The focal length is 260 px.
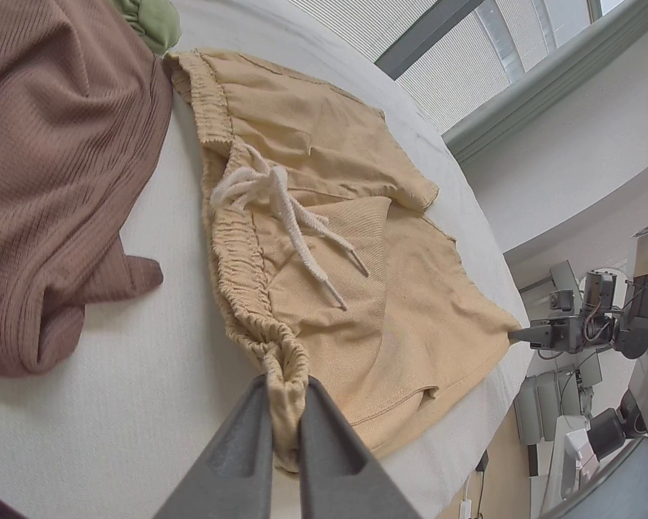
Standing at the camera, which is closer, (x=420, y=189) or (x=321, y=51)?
(x=420, y=189)

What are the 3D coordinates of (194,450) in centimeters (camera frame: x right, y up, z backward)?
(-5.9, -9.5, -9.8)

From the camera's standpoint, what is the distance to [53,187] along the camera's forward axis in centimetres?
7.7

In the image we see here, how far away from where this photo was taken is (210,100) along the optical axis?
166 mm

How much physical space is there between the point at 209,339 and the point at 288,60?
0.44 m

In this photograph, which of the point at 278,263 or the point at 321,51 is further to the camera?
the point at 321,51

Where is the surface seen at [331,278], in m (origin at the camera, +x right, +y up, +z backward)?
(0.005, -0.012, -0.167)

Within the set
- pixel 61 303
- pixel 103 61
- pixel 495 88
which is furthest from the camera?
pixel 495 88

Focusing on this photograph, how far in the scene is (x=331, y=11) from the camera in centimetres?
90.4

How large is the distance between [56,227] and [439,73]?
1.79 metres

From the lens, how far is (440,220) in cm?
49.8

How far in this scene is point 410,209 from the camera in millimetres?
383

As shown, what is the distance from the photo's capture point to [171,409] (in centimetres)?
10.0

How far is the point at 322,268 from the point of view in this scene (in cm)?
16.5

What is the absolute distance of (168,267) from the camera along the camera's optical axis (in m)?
0.13

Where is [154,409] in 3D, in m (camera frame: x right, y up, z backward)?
(-0.076, -0.073, -0.094)

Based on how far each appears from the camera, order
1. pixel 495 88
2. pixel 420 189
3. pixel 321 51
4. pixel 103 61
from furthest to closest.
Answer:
pixel 495 88
pixel 321 51
pixel 420 189
pixel 103 61

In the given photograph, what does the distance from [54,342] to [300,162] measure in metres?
0.22

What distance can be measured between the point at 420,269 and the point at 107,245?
320mm

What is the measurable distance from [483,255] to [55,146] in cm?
84.5

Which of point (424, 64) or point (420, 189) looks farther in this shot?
point (424, 64)

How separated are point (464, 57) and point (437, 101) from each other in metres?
0.33

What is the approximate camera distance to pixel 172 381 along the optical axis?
0.347 feet
